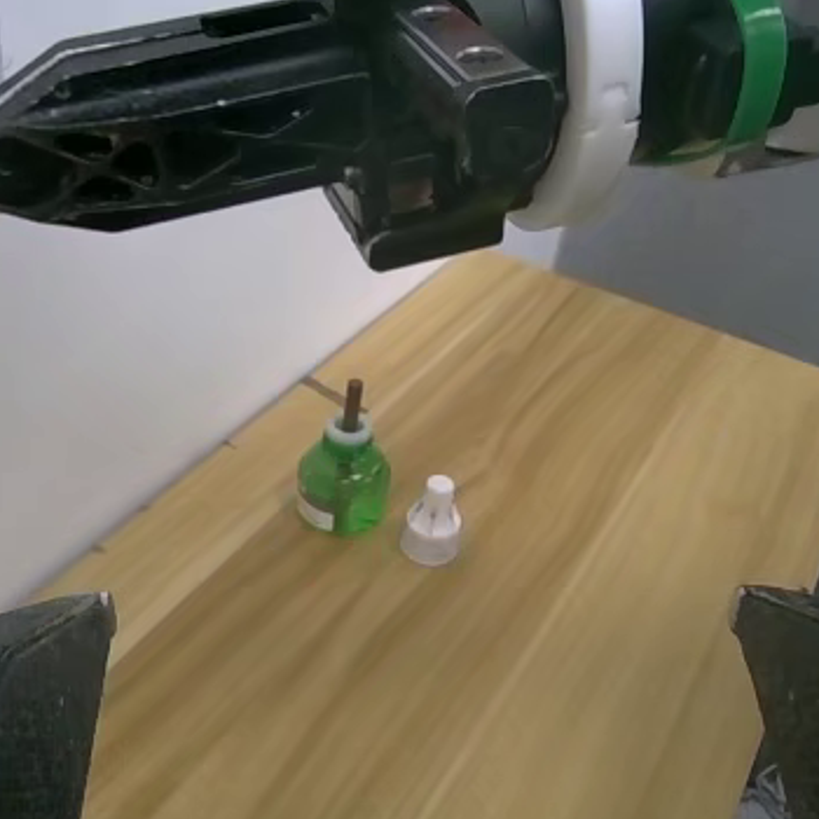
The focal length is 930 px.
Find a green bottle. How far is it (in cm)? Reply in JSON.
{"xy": [345, 469], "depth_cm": 43.8}
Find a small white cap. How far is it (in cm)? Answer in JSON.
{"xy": [434, 525], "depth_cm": 42.9}
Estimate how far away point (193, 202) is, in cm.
15.7
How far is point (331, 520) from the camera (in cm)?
44.8
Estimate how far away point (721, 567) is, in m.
0.45
